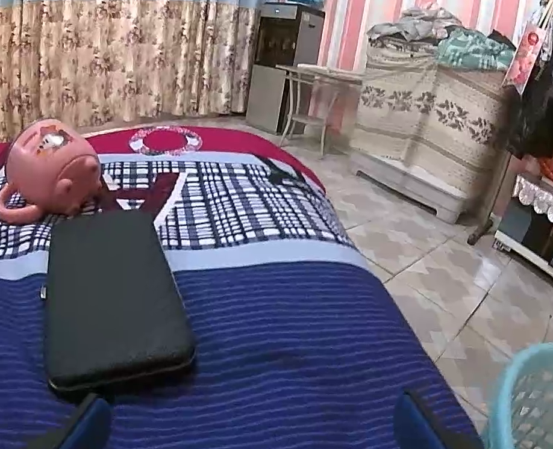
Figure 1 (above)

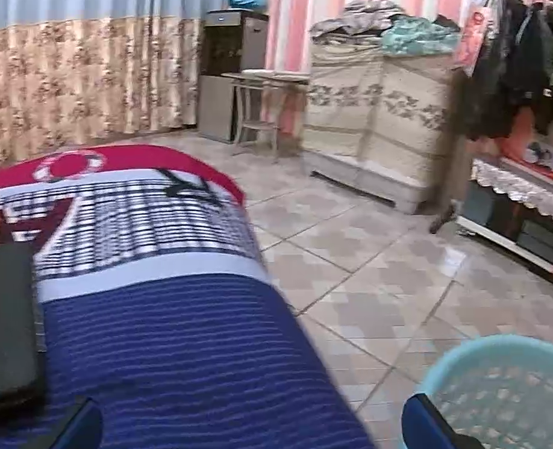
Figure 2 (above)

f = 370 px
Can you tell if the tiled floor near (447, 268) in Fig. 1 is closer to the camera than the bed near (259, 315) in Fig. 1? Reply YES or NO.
NO
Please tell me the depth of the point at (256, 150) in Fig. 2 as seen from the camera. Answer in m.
Around 2.59 metres
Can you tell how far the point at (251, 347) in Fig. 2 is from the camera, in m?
Around 0.20 metres
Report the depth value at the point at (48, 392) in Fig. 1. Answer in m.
Around 0.14 metres
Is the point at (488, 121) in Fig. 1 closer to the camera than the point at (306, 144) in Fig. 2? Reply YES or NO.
YES
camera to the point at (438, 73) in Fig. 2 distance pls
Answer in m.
Around 1.56 metres
